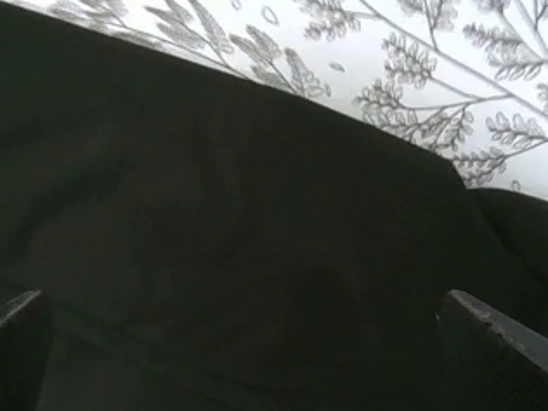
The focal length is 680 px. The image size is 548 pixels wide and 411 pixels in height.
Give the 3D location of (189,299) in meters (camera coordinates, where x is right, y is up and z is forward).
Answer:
(-0.030, -0.033, 0.239)

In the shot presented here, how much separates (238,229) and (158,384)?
6.4 cm

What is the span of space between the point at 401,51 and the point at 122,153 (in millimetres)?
102

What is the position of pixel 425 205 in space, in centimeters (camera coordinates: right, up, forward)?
(4.8, 0.0, 21.7)

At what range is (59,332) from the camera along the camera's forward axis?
0.824ft

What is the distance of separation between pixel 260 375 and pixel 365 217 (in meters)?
0.065

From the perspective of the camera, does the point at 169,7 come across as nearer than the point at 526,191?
No

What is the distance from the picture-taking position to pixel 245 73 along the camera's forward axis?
233mm

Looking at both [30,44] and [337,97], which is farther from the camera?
[30,44]

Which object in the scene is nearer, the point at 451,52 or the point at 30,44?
the point at 451,52

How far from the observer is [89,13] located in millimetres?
246

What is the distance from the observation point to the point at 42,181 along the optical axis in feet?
0.822

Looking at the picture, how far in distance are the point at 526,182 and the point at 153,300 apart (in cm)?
13.1

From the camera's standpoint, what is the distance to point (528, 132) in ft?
0.699

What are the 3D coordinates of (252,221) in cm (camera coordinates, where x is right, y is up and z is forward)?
(-0.8, -0.5, 23.3)

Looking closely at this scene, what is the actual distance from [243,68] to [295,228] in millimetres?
57

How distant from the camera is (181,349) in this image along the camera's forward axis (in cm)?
24.1

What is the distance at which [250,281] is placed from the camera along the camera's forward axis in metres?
0.234

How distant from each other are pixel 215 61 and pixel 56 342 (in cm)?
11.9

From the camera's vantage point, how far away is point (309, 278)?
0.749 feet

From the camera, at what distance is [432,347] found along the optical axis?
0.717 ft
